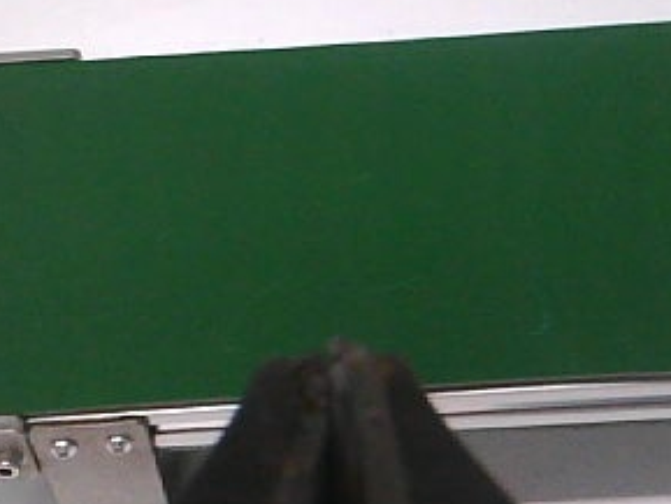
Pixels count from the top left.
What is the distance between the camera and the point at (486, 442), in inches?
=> 15.3
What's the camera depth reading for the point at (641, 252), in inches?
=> 13.8
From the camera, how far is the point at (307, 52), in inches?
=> 16.3
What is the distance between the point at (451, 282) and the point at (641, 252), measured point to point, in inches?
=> 2.3
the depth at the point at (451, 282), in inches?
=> 13.6
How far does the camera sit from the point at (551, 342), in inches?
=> 13.1
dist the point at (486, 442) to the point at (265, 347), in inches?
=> 3.8
